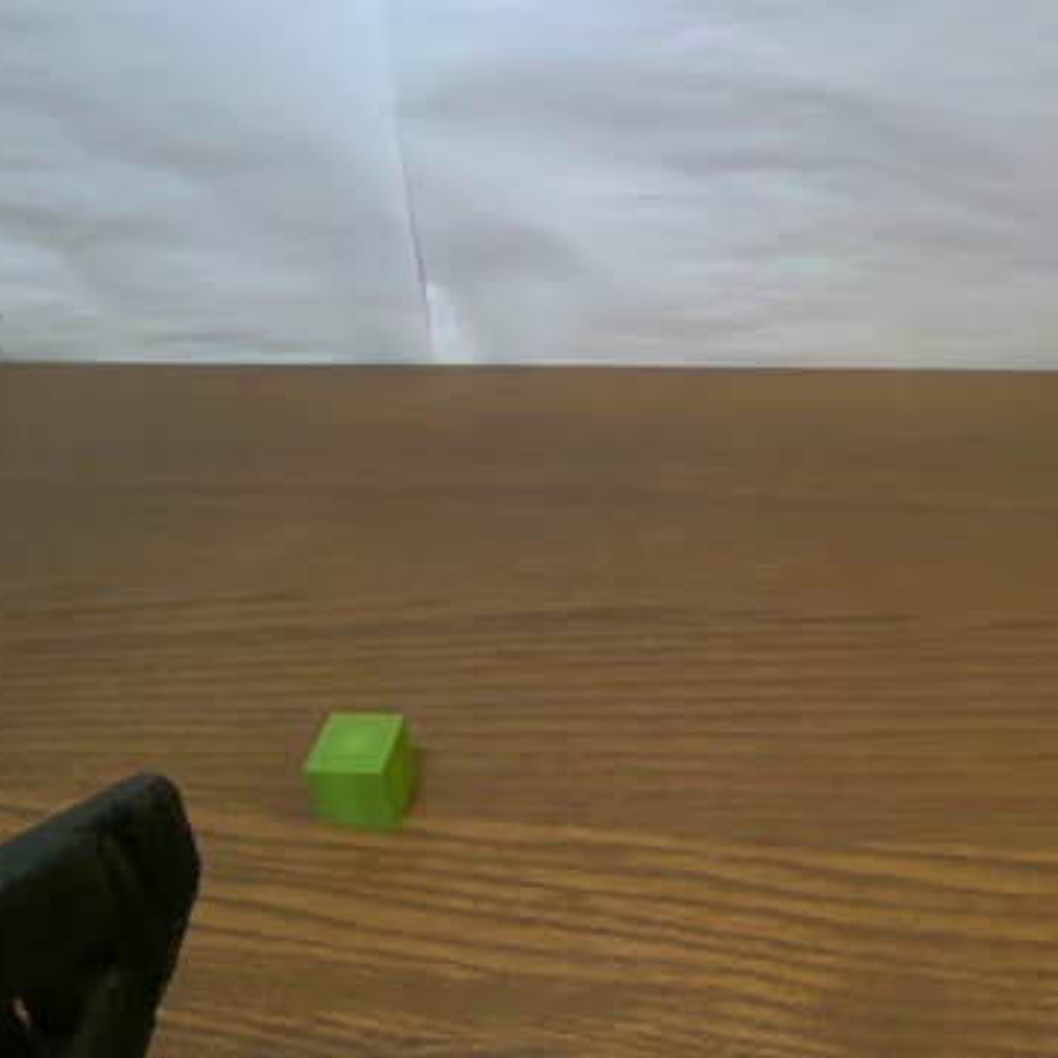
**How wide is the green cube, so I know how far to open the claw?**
3.5 cm

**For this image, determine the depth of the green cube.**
30.9 cm

